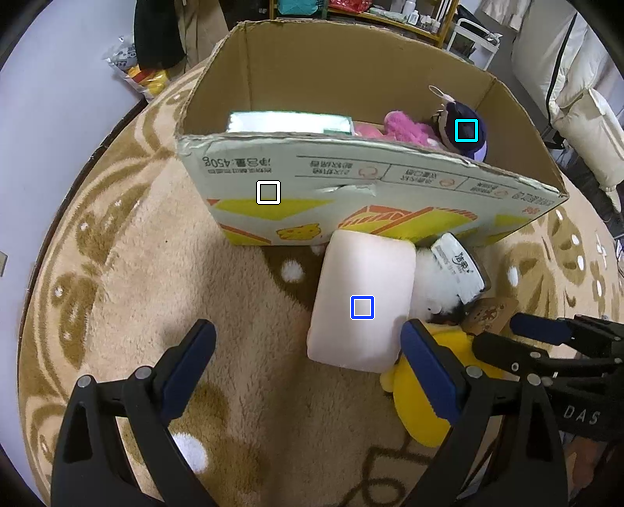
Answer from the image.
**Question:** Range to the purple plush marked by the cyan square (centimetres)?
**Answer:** 13

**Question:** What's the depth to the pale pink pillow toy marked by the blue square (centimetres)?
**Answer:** 12

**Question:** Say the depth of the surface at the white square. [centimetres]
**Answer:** 10

